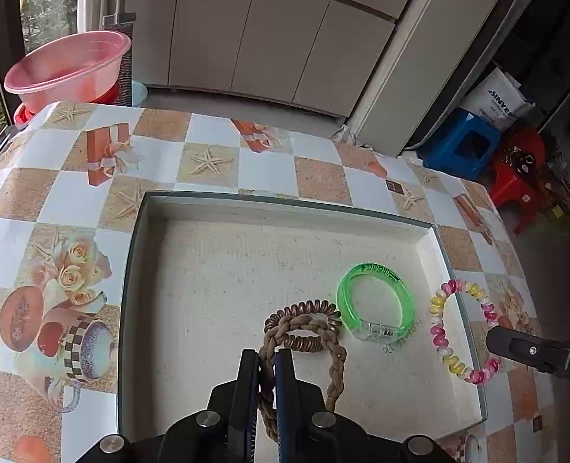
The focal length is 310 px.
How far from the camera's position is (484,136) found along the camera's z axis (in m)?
1.33

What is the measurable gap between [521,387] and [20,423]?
0.51 m

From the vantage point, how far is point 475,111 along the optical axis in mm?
1241

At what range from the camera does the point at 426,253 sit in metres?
0.32

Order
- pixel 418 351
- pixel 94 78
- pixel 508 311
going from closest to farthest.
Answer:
1. pixel 418 351
2. pixel 508 311
3. pixel 94 78

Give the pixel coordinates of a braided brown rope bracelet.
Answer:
(337, 367)

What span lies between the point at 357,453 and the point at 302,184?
0.985 feet

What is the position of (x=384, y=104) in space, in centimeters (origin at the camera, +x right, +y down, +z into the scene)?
(43.6, -57.3, 124.3)

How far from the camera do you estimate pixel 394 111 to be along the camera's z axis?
1.27 m

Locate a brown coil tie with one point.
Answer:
[305, 327]

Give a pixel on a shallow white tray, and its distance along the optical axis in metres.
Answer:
[209,282], 0.236 metres

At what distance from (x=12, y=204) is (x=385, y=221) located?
0.37 metres

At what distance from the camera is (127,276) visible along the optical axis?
0.607 ft

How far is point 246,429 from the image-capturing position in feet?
0.22

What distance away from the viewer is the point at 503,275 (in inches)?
14.24

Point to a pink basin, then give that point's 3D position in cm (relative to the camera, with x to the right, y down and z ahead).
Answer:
[69,66], at (-69.5, -59.1, 74.6)

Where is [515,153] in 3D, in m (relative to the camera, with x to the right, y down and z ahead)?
(1.368, -0.526, 1.437)

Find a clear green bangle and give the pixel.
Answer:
(375, 307)

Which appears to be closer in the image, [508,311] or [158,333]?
[158,333]

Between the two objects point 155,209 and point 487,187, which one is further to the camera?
point 487,187

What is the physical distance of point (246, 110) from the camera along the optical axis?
1.36 meters

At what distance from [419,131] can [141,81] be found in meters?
1.32
